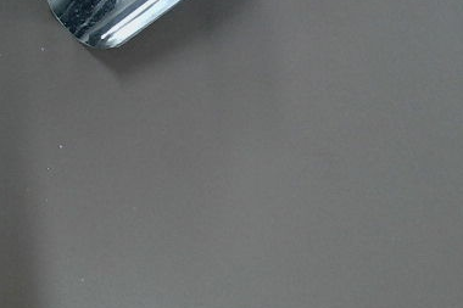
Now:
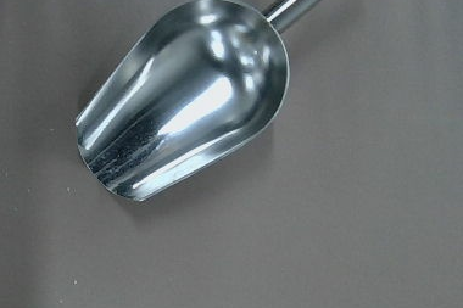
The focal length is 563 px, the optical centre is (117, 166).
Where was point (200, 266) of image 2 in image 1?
[191, 115]
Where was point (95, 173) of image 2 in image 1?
[68, 27]
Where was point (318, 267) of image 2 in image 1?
[318, 103]
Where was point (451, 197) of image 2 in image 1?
[460, 12]
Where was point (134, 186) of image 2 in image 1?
[109, 34]
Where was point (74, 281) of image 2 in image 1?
[59, 146]
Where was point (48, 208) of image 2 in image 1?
[22, 72]
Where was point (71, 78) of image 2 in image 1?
out of view
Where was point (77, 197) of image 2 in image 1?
[52, 57]
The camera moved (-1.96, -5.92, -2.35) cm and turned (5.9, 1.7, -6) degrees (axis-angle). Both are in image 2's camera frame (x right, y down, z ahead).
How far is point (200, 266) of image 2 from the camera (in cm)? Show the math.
Match in image 1: (191, 115)
Lens distortion: small
With the camera's turn undone = (191, 115) rotated by (-5.9, -1.7, 6) degrees = (176, 180)
Disparity in y = 180 - 266 = -86 px
Pixels from centre = 180 - 166 = 14 px
Depth = (focal length * move down - pixels from centre * move ahead) / disparity = (563 * (-5.92) - 14 * (-2.35)) / (-86) = (-3332.96 - (-32.9)) / (-86) = -3300.06 / (-86) = 38.4 cm
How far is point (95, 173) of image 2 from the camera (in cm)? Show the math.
Match in image 1: (68, 27)
Lens distortion: small
With the camera's turn undone = (68, 27) rotated by (-5.9, -1.7, 6) degrees = (64, 82)
Disparity in y = 82 - 173 = -91 px
Pixels from centre = 82 - 166 = -84 px
Depth = (focal length * move down - pixels from centre * move ahead) / disparity = (563 * (-5.92) - (-84) * (-2.35)) / (-91) = (-3332.96 - 197.4) / (-91) = -3530.36 / (-91) = 38.8 cm
